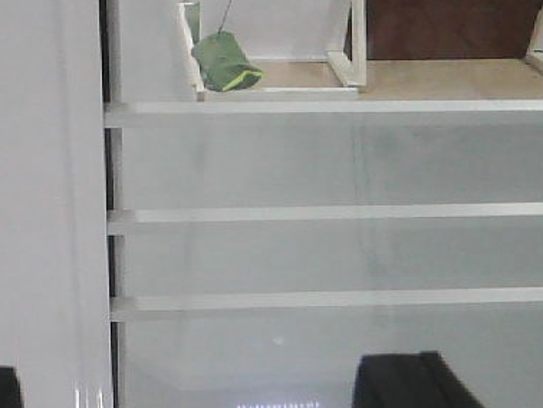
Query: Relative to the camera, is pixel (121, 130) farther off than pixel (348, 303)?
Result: no
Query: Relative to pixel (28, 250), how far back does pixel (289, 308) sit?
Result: Relative to the camera, pixel (289, 308) is deeper than pixel (28, 250) by 98 millimeters.
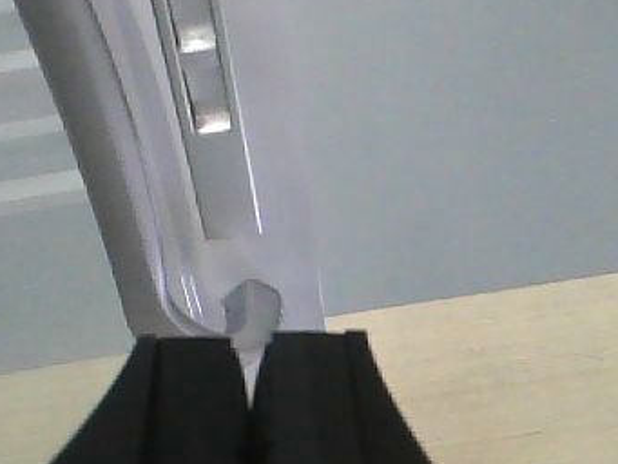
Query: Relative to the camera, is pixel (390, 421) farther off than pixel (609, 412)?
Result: no
